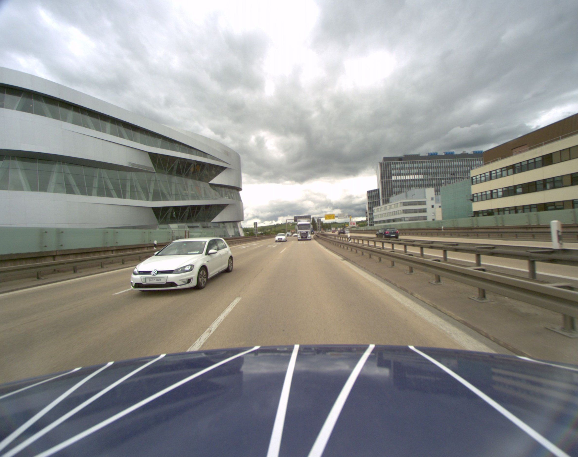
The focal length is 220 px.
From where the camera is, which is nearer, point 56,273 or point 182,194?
point 56,273

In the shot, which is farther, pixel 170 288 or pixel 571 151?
pixel 571 151

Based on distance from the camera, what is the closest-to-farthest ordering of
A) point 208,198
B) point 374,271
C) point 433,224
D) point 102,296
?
point 102,296, point 374,271, point 433,224, point 208,198

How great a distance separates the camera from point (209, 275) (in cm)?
694

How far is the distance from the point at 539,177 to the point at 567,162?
14.1ft

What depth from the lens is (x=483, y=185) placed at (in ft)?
165

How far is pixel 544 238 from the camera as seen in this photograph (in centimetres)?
1650

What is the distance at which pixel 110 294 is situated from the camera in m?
6.80

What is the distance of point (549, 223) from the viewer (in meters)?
16.3

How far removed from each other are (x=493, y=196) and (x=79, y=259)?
6742 centimetres

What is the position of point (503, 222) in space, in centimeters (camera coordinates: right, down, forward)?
(1979, -54, 1984)

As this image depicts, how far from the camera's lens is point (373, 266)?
9311mm

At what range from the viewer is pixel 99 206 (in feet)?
161

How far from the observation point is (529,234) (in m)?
16.4

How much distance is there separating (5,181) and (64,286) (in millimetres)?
52868

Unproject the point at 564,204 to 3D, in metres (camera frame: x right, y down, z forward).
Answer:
(45.97, -3.88, 35.50)

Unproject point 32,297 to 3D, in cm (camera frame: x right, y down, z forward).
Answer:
(-765, 208, 691)

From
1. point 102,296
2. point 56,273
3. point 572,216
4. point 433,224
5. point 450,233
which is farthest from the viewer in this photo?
point 433,224

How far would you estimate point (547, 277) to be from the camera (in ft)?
17.9

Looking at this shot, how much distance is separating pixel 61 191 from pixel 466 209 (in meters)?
98.9

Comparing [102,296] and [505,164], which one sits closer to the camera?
[102,296]

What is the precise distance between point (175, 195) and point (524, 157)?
266 ft

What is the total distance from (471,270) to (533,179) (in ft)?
175
